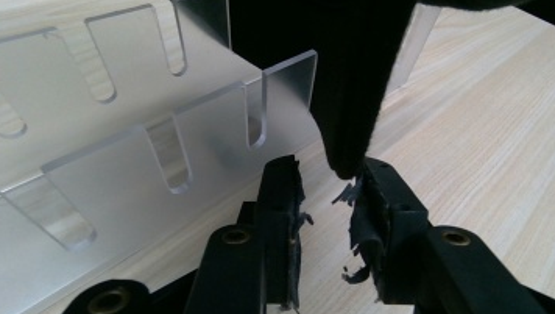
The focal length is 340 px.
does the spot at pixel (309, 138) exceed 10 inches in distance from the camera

no

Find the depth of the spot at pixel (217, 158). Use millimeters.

about 145 millimeters

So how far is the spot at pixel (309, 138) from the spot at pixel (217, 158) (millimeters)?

about 68 millimeters

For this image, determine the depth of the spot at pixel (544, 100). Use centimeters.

about 26.1 centimeters

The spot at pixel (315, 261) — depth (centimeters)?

about 15.5 centimeters

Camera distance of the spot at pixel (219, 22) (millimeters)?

about 183 millimeters

